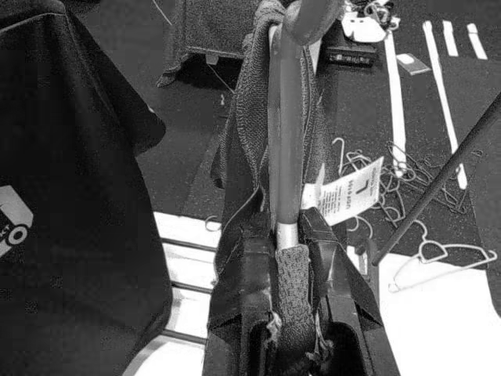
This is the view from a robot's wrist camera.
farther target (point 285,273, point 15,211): Point 15,211
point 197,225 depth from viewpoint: 933 mm
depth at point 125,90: 358 mm
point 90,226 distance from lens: 386 mm
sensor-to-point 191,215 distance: 950 mm
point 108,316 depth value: 485 mm
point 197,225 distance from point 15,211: 637 mm
